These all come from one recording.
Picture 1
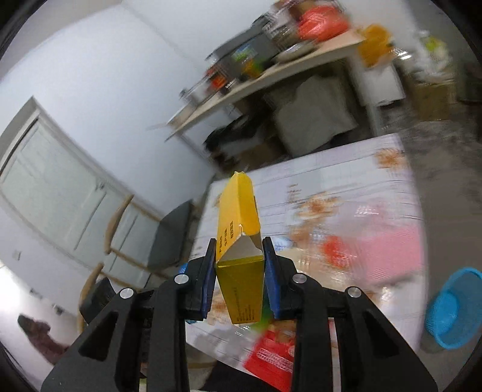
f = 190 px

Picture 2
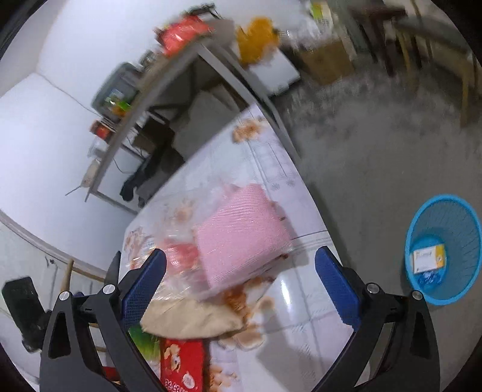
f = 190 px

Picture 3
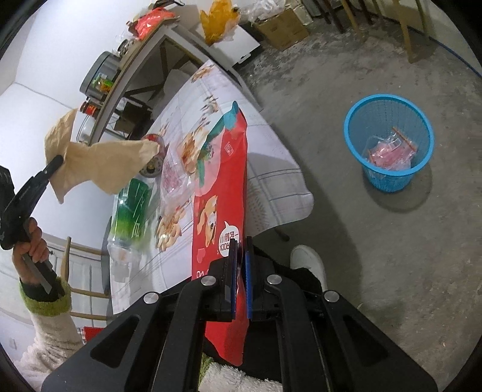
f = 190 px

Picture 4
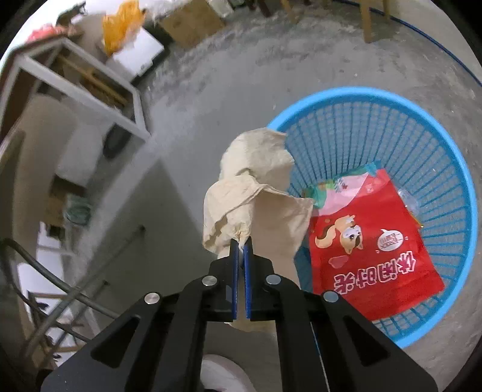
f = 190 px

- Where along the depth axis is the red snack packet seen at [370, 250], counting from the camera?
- 6.4 in
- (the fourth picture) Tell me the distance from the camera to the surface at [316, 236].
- 8.0 in
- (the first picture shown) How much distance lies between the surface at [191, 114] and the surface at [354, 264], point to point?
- 43.7 in
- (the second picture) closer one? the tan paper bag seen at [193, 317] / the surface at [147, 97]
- the tan paper bag seen at [193, 317]
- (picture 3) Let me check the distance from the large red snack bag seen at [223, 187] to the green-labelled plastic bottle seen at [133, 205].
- 10.9 in
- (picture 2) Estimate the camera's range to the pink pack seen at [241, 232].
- 7.1 in
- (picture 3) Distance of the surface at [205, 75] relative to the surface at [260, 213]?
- 18.0 in
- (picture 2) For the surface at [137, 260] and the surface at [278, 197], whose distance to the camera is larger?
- the surface at [137, 260]
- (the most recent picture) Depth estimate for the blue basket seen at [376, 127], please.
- 6.4 in
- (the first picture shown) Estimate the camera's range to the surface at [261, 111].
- 46.4 in
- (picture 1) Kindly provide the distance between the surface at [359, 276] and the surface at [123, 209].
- 48.3 in
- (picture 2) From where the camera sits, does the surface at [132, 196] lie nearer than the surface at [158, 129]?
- yes
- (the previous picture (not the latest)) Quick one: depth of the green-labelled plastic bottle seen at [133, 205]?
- 13.2 in
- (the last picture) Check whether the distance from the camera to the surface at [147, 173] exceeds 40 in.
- no
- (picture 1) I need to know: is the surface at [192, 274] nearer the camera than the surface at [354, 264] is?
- yes
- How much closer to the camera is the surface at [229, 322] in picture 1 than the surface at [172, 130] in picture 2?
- 34.8 in
